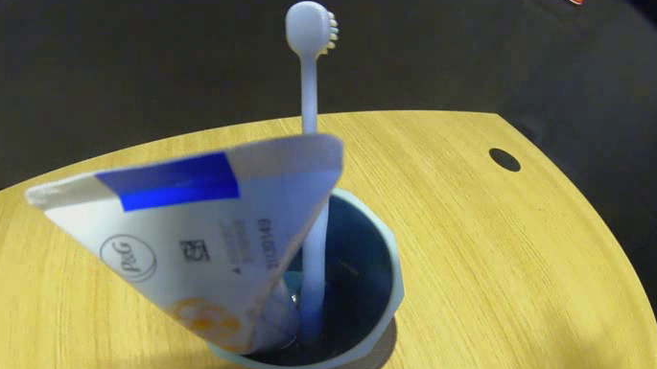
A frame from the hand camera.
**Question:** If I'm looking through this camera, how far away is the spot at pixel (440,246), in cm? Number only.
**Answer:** 34.4

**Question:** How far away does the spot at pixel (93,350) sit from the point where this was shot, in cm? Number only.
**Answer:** 19.5

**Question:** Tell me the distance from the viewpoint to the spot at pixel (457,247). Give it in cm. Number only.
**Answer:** 34.7

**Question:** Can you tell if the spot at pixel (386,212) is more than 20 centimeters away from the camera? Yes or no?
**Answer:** yes

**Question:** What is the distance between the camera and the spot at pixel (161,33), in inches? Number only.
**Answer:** 11.9

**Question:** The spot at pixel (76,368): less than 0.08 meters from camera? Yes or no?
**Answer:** no

